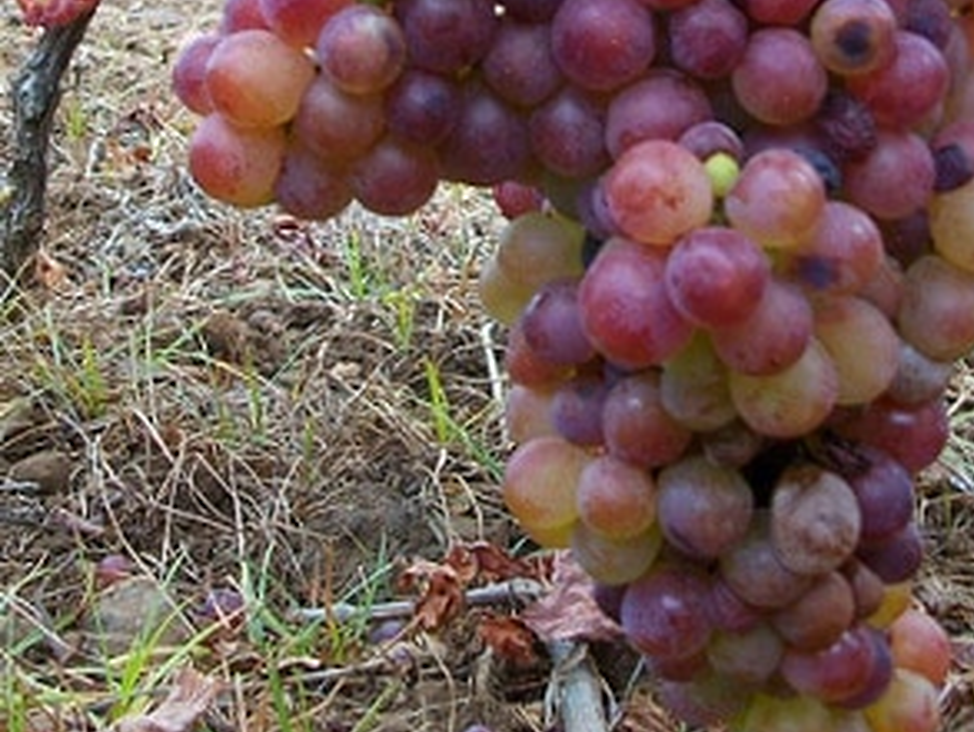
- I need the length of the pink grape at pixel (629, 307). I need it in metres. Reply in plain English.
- 0.02 meters or so.
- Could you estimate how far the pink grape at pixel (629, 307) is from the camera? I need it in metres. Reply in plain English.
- 0.46 meters from the camera.
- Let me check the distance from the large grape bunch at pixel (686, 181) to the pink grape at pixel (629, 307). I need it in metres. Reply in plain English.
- About 0.02 meters apart.
